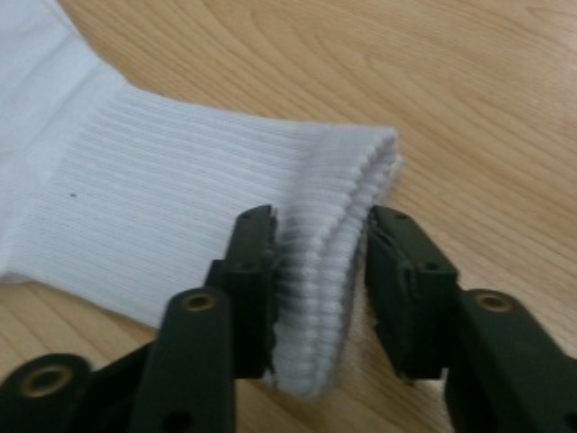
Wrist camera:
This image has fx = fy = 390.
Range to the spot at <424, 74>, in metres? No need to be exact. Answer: Roughly 0.14 m.
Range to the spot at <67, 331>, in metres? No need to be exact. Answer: Roughly 0.12 m.
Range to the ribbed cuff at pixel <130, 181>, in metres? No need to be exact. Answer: Roughly 0.12 m.
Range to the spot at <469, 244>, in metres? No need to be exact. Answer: Roughly 0.11 m.
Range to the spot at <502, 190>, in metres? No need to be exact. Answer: Roughly 0.12 m.
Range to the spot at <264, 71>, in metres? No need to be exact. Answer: Roughly 0.15 m.
